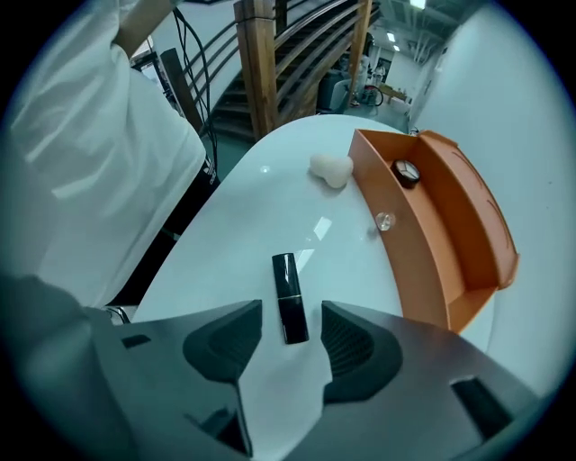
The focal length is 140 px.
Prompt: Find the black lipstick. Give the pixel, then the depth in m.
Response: (288,306), 0.109 m

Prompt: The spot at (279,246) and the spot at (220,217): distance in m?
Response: 0.084

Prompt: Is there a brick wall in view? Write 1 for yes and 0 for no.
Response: 0

